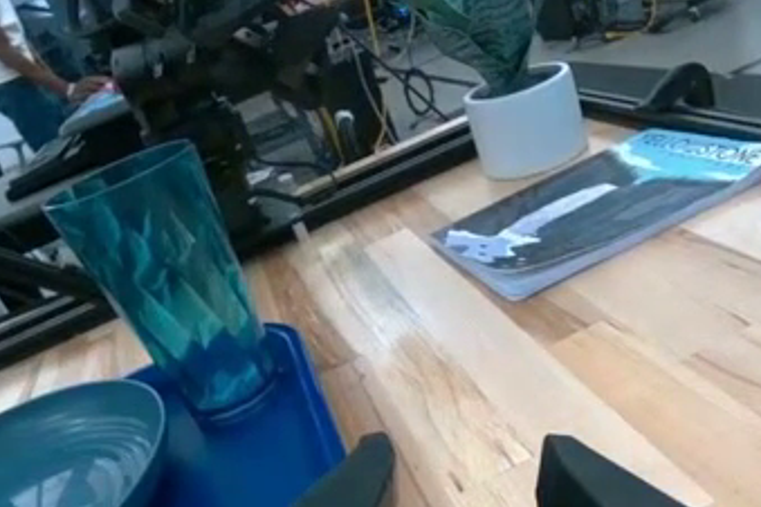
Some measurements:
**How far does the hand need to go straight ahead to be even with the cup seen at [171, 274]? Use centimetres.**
Around 28.6 centimetres.

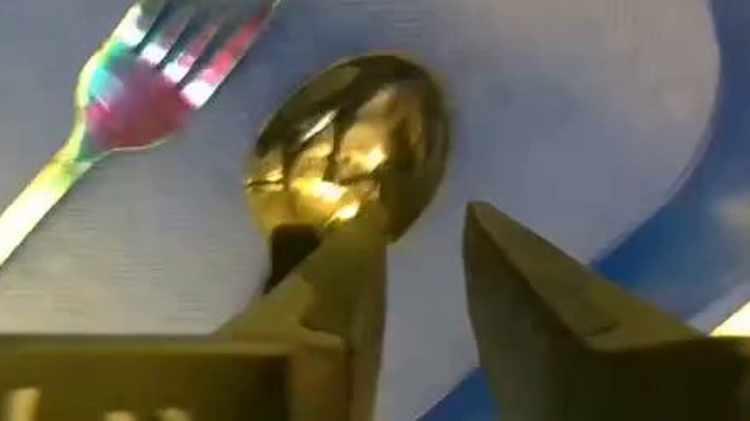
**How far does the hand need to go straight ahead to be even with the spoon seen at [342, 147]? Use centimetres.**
Around 1.9 centimetres.

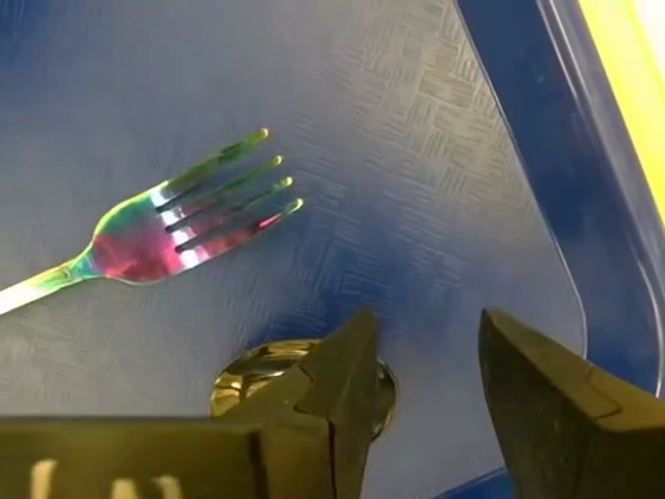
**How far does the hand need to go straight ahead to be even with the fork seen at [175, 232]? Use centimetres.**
Around 3.2 centimetres.

